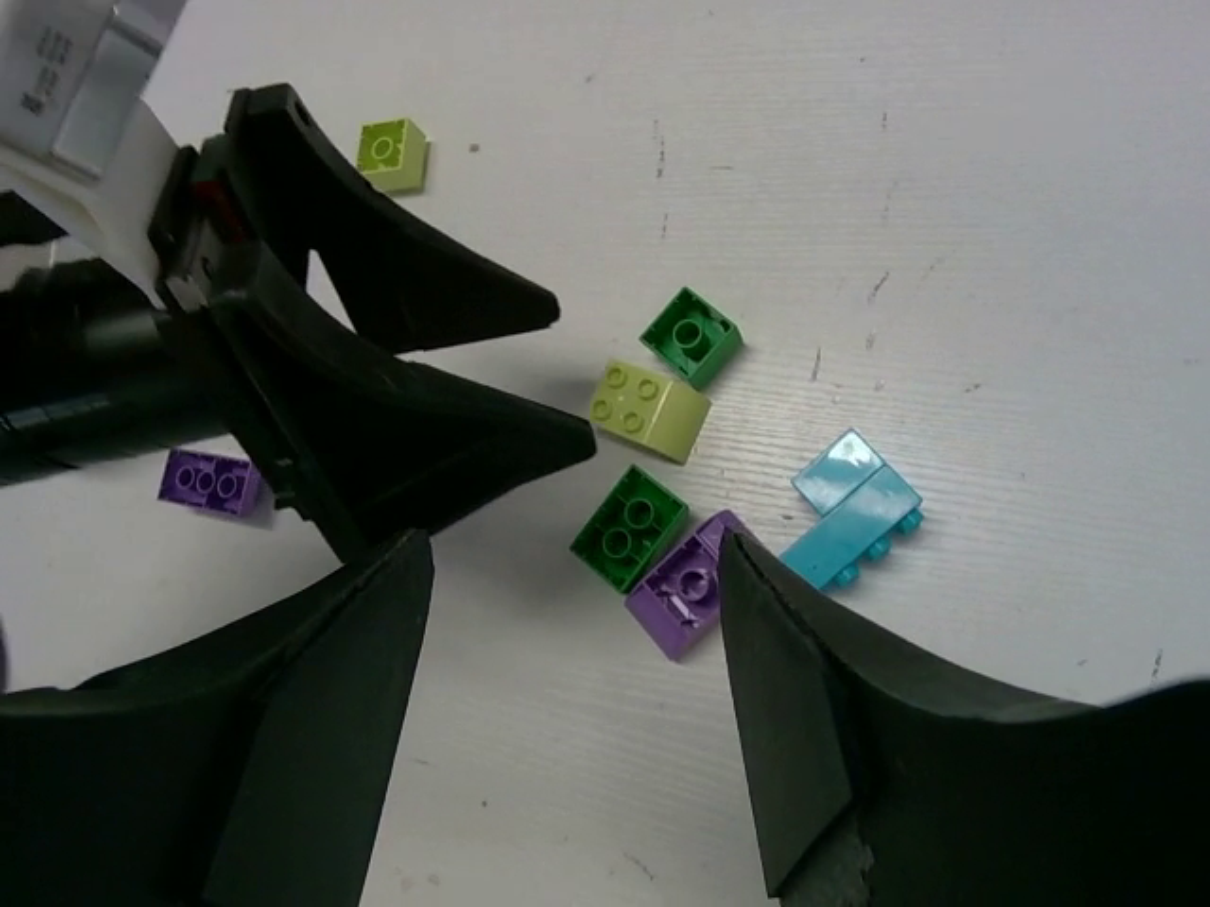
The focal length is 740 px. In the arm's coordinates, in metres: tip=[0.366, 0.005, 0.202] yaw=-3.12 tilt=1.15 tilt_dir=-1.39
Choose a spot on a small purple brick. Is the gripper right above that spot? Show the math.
Small purple brick: pixel (199, 480)
Where the gripper would land: (737, 597)
Error right in the image ≈ -0.294 m
Error up in the image ≈ 0.066 m
Image right, in the arm's axes = (cos(yaw), sin(yaw)) = (cos(-3.12), sin(-3.12)) = (-1.000, -0.022)
Image up, in the arm's axes = (-sin(yaw), cos(yaw)) = (0.022, -1.000)
Move = error right * image right + error up * image up = -0.294 * (-1.000, -0.022) + 0.066 * (0.022, -1.000) = (0.295, -0.060) m
New position = tip + move = (0.366, 0.005) + (0.295, -0.060) = (0.661, -0.055) m
Length of the move = sqrt(0.295^2 + (-0.060)^2) = 0.301 m
Lined up (within 0.02 m)? 0.301 >= 0.02, so no
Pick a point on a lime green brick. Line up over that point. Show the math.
Lime green brick: pixel (653, 410)
Where the gripper would land: (737, 597)
Error right in the image ≈ -0.030 m
Error up in the image ≈ 0.081 m
Image right, in the arm's axes = (cos(yaw), sin(yaw)) = (cos(-3.12), sin(-3.12)) = (-1.000, -0.022)
Image up, in the arm's axes = (-sin(yaw), cos(yaw)) = (0.022, -1.000)
Move = error right * image right + error up * image up = -0.030 * (-1.000, -0.022) + 0.081 * (0.022, -1.000) = (0.032, -0.080) m
New position = tip + move = (0.366, 0.005) + (0.032, -0.080) = (0.398, -0.075) m
Length of the move = sqrt(0.032^2 + (-0.080)^2) = 0.086 m
Lined up to begin with (within 0.02 m)? 0.086 >= 0.02, so no
